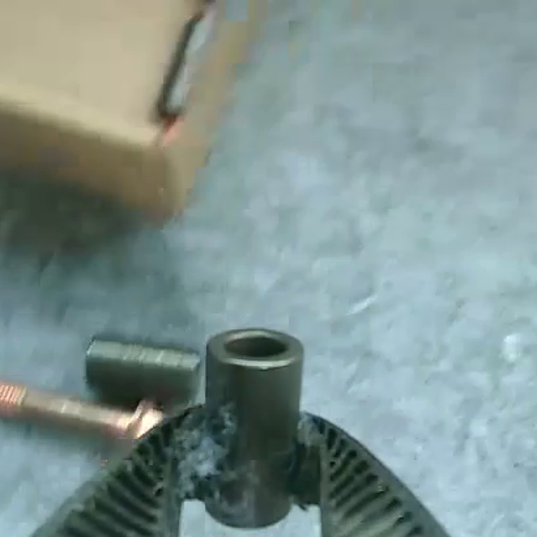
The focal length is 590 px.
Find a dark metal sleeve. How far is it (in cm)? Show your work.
Position in the image: (255, 365)
Edge pixels: (250, 527), (255, 330)
Size in the image = √((255 - 250)² + (527 - 330)²) = 197 px
Actual size ≈ 3.7 cm
Distance from the camera = focal length × actual size / size in the image = 590 × 3.7 / 197 = 11.1 cm
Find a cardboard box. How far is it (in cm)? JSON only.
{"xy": [56, 75], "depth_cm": 21.1}
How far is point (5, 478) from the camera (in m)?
0.19
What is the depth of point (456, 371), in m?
0.20
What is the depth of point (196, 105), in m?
0.17
